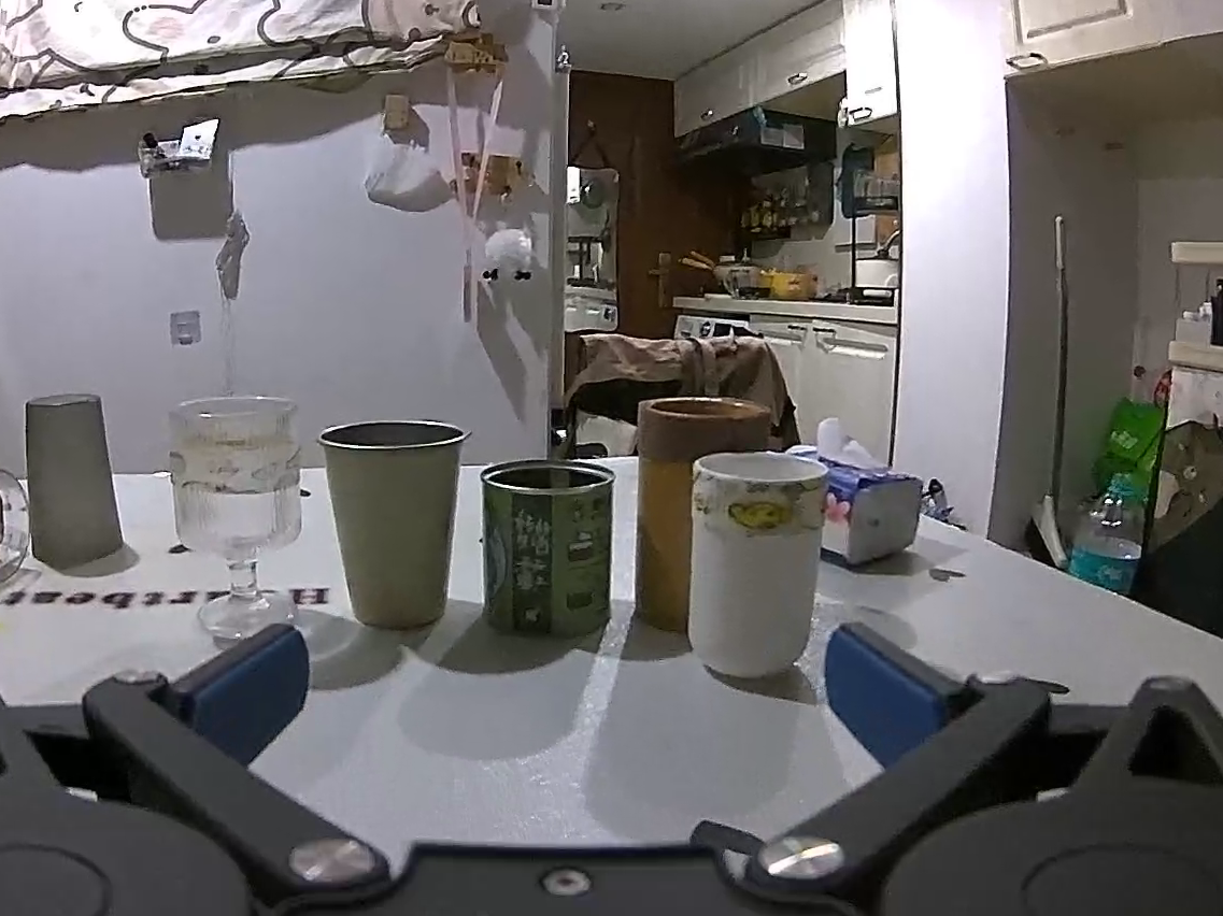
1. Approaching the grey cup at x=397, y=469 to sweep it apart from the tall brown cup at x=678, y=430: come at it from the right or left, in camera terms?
Right.
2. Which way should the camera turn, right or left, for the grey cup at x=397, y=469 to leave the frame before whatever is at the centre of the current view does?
Right.
